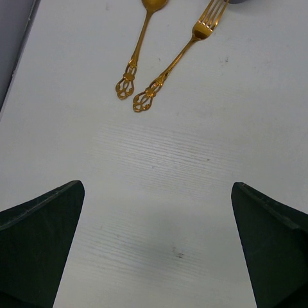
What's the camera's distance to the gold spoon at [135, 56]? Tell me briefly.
The depth of the gold spoon at [135, 56] is 35.7 centimeters.
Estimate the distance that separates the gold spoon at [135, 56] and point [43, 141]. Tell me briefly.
Measured in 3D, the distance from the gold spoon at [135, 56] to point [43, 141] is 17.3 centimeters.
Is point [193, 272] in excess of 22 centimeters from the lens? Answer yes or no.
Yes.
